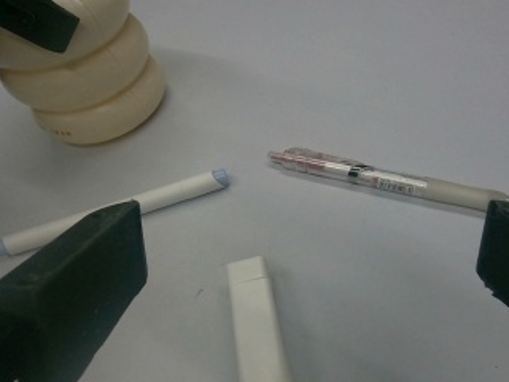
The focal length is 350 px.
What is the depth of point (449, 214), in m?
0.18
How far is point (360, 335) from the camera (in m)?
0.15
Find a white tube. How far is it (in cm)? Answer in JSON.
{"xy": [260, 354], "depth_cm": 13.7}
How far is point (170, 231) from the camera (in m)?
0.20
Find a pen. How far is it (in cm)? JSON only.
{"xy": [299, 159], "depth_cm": 21.3}
